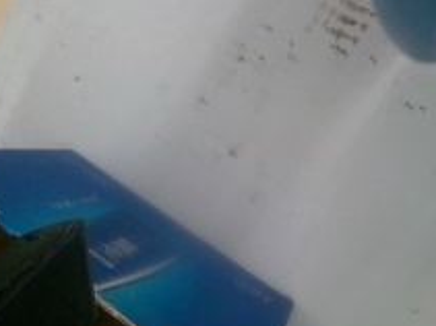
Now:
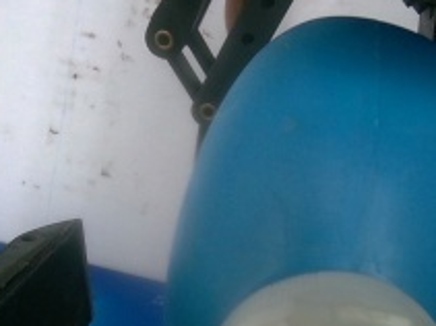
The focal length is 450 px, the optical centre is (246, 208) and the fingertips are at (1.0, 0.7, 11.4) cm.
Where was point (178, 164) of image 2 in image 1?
[303, 166]
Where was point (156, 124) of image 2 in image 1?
[296, 124]
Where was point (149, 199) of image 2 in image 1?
[263, 189]
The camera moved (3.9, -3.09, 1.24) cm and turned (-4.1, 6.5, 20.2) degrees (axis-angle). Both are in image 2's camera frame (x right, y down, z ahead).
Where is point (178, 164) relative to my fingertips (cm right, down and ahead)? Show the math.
In image 1: (303, 166)
Lens distortion: small
Without the rotation = (303, 166) rotated by (4.1, -6.5, -20.2) degrees = (229, 126)
Parallax in x = 229 - 178 = 51 px
Pixels from centre = 229 - 246 = -17 px
Depth = (focal length * move right - pixels from centre * move ahead) / parallax = (450 * 3.9 - (-17) * 1.24) / 51 = (1755 - (-21.08)) / 51 = 1776.08 / 51 = 34.8 cm
Right of the camera = (x - centre x) * depth / focal length = (178 - 246) * 34.8 / 450 = -5.3 cm
Down from the camera = (y - centre y) * depth / focal length = (164 - 208) * 34.8 / 450 = -3.4 cm
From the fingertips = (right, down, depth) - fingertips = (-5.3, -3.4, 34.8) - (1.0, 0.7, 11.4) = (-6.3, -4.1, 23.4) cm
Between the fingers? no
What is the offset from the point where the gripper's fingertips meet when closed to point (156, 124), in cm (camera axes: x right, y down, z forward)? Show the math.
In image 1: (296, 124)
Lens distortion: small
Without the rotation = (296, 124) rotated by (4.1, -6.5, -20.2) degrees = (208, 88)
Parallax in x = 208 - 156 = 52 px
Pixels from centre = 208 - 246 = -38 px
Depth = (focal length * move right - pixels from centre * move ahead) / parallax = (450 * 3.9 - (-38) * 1.24) / 52 = (1755 - (-47.12)) / 52 = 1802.12 / 52 = 34.7 cm
Right of the camera = (x - centre x) * depth / focal length = (156 - 246) * 34.7 / 450 = -6.9 cm
Down from the camera = (y - centre y) * depth / focal length = (124 - 208) * 34.7 / 450 = -6.5 cm
From the fingertips = (right, down, depth) - fingertips = (-6.9, -6.5, 34.7) - (1.0, 0.7, 11.4) = (-7.9, -7.2, 23.3) cm
Between the fingers? no
